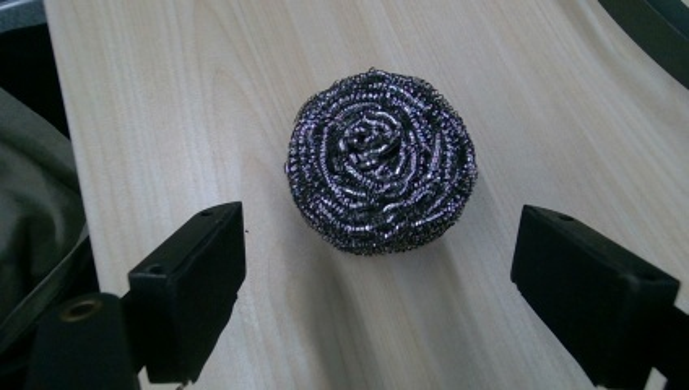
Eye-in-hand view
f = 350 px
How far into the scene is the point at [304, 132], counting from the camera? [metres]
Roughly 0.108 metres

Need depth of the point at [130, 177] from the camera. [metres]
Roughly 0.145 metres

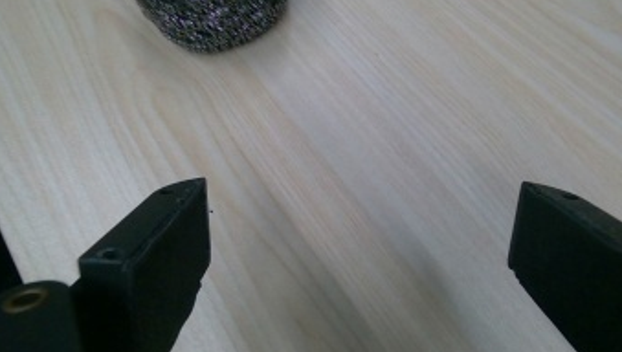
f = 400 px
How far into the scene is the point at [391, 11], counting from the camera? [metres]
Roughly 0.164 metres

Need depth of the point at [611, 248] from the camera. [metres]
Roughly 0.065 metres

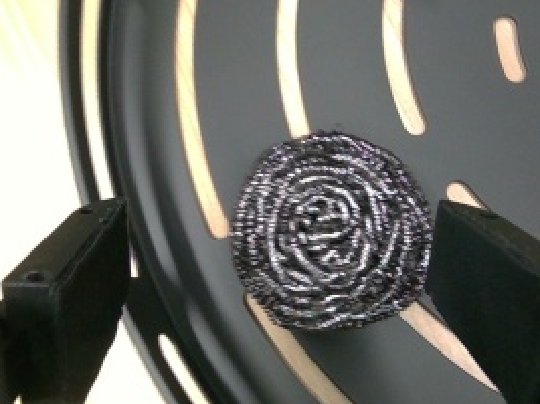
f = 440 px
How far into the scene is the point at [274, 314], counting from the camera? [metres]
Roughly 0.127 metres

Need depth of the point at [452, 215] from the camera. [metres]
Roughly 0.092 metres

